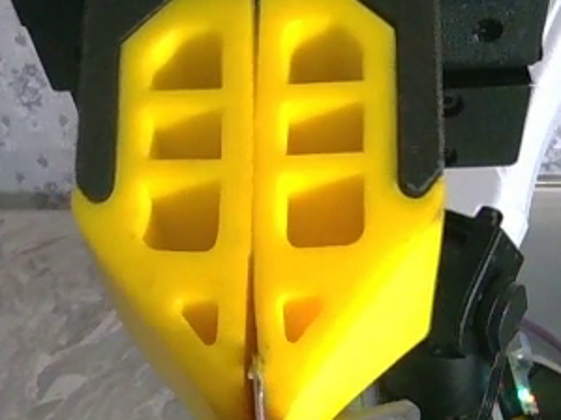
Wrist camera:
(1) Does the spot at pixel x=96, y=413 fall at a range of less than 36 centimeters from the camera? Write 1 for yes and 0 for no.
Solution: 0
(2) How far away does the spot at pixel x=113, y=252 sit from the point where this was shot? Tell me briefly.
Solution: 9.7 centimeters from the camera.
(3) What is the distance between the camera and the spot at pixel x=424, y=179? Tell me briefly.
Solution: Somewhere near 9.6 centimeters.
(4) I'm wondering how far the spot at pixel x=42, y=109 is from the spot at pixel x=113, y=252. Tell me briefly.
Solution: About 68.2 centimeters, straight-line.
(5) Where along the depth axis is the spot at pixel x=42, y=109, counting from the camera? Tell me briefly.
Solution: About 73.5 centimeters.
